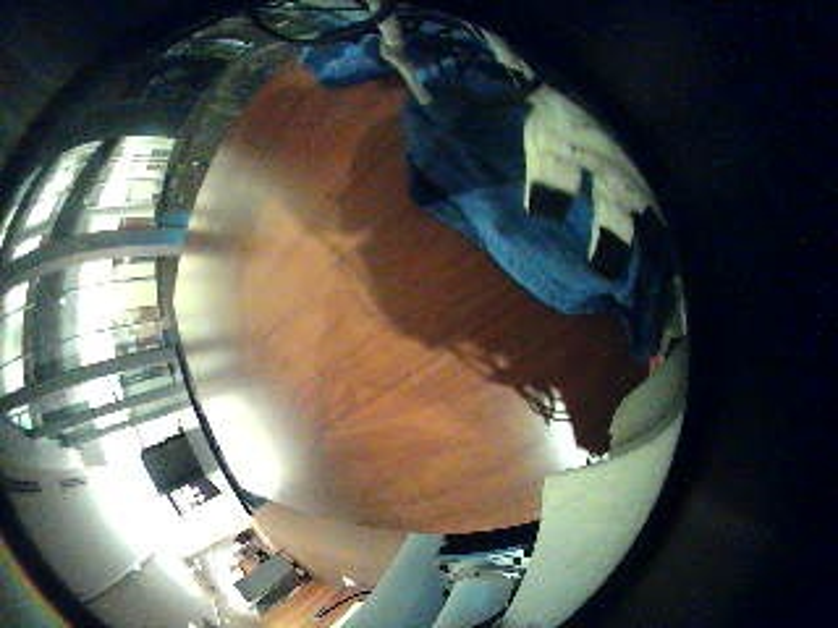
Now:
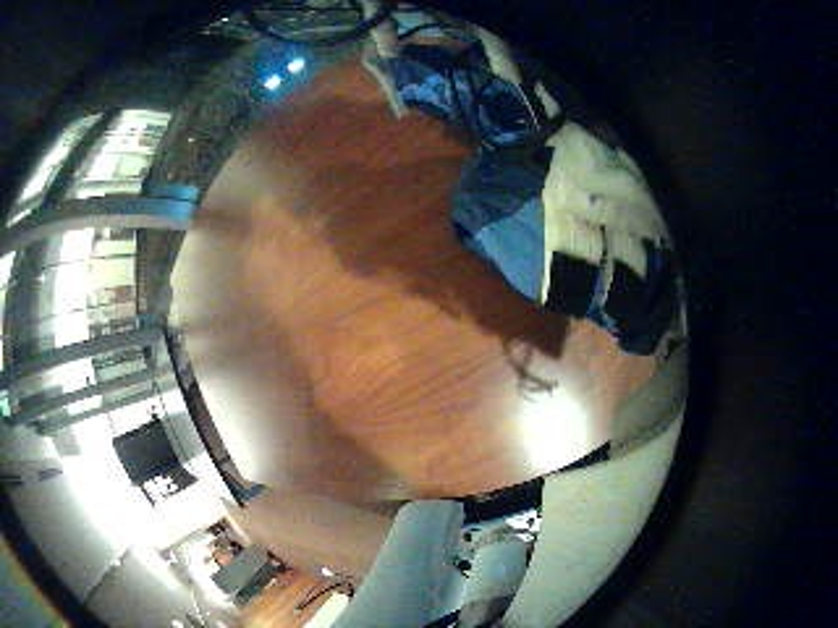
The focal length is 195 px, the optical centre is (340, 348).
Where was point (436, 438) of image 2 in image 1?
[362, 466]
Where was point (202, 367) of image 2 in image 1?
[204, 386]
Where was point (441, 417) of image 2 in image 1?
[361, 443]
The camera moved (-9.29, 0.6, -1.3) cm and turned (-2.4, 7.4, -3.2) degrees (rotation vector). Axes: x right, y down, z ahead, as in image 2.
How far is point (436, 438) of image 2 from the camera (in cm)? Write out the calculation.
Match in image 1: (362, 466)
Lens distortion: too large to triangulate
Estimated depth ~ 15.8 cm
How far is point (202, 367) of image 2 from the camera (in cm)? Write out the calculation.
Match in image 1: (204, 386)
Lens distortion: too large to triangulate
Estimated depth ~ 38.5 cm
